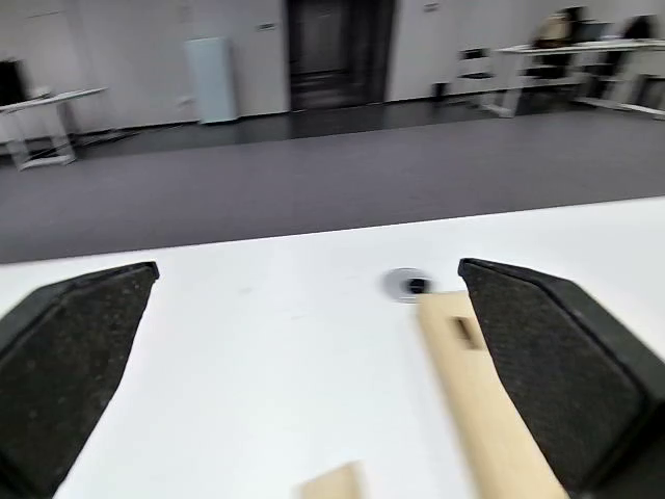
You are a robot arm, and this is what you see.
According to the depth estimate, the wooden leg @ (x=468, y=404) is twenty-two centimetres from the camera.
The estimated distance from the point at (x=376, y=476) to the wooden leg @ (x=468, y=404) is eight centimetres.
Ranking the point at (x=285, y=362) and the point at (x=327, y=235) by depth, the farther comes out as the point at (x=327, y=235).
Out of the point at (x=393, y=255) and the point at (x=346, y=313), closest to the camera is the point at (x=346, y=313).
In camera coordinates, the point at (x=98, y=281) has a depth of seven centimetres.
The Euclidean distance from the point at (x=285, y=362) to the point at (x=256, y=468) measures nine centimetres.
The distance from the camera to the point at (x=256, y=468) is twenty-three centimetres.
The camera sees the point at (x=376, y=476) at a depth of twenty-one centimetres.
